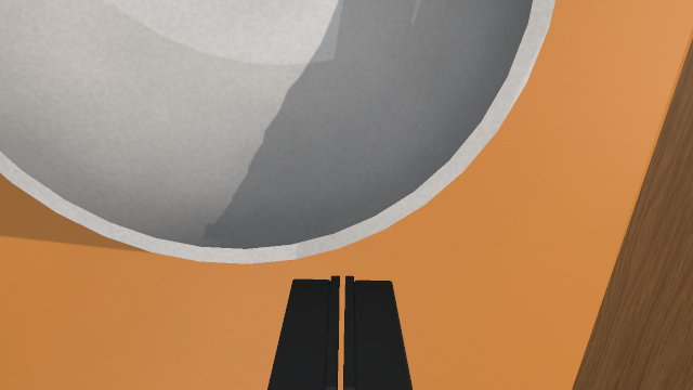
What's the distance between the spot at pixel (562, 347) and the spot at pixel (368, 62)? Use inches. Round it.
4

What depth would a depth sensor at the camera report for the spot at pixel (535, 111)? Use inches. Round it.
4

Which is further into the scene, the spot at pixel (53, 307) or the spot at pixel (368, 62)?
spot at pixel (53, 307)

